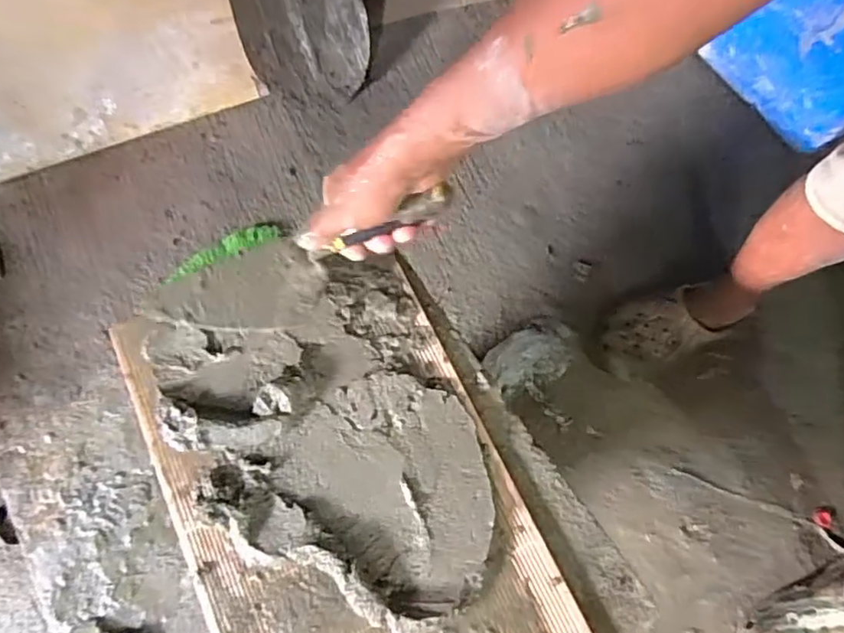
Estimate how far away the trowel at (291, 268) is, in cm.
54.4
